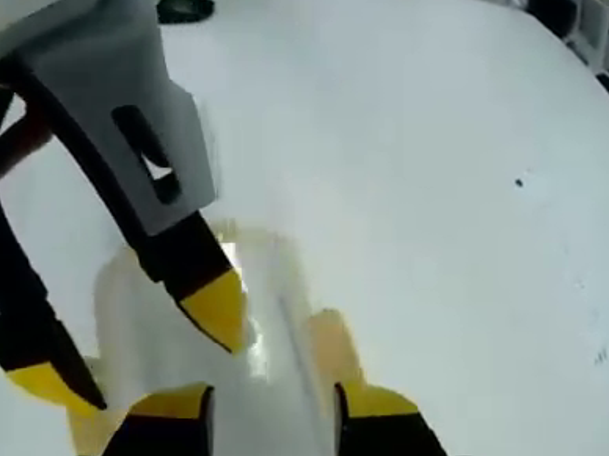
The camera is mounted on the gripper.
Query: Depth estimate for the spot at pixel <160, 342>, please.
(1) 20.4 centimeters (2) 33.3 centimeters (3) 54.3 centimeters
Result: 1
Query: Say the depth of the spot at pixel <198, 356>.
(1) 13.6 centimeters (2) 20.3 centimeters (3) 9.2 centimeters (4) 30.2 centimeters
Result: 2
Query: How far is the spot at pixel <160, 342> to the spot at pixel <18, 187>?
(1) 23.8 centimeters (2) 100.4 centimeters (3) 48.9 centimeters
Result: 1
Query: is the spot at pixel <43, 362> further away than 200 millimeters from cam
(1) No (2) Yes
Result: 1
